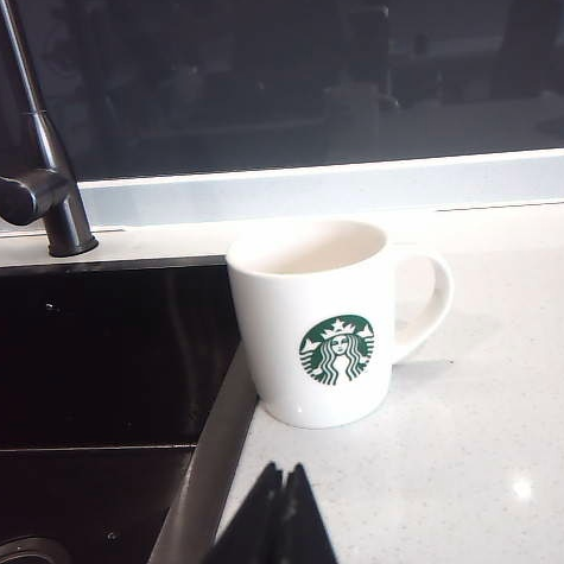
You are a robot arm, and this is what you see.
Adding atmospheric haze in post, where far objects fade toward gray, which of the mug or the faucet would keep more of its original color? The mug
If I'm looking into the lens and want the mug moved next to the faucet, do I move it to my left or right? Right
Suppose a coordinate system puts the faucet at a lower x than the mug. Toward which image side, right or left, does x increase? Right
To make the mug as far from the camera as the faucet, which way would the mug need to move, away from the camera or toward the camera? Away from the camera
